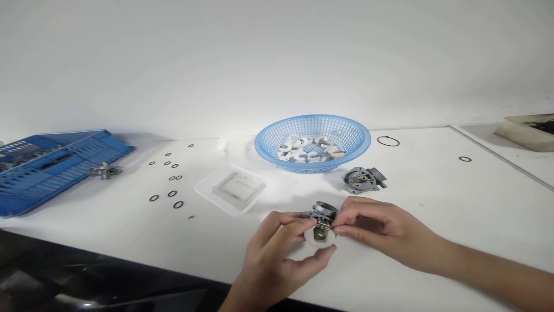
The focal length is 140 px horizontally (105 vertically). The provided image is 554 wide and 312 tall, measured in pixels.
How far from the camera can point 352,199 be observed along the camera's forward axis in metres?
0.222

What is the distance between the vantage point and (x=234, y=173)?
40.6cm

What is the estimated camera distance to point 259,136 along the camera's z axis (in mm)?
384

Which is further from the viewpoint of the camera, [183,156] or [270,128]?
[183,156]

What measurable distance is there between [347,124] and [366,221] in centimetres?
30.3

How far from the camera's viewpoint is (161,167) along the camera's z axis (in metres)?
0.502

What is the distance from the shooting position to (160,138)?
740 mm

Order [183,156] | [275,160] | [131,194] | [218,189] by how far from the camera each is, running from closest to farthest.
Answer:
[275,160], [218,189], [131,194], [183,156]

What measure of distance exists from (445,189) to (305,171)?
306 millimetres

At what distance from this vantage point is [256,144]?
354 mm

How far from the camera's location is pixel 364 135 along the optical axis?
31.4 centimetres

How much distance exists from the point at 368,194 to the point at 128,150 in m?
0.981

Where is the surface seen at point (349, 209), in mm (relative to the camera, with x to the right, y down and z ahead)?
(101, 103, 197)

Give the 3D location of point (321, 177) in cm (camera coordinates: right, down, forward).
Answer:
(10.4, 7.4, 34.2)

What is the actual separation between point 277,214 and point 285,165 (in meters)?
0.124

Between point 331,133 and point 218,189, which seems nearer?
point 218,189

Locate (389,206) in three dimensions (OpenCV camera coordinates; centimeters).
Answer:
(15.4, 9.5, 19.3)

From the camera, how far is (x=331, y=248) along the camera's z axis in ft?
0.619

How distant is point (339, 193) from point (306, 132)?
0.921 ft

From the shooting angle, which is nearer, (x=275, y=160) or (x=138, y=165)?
(x=275, y=160)

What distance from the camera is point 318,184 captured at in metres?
0.326

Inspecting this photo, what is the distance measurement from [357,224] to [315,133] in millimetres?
347

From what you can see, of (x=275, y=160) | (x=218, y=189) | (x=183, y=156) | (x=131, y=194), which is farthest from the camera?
(x=183, y=156)
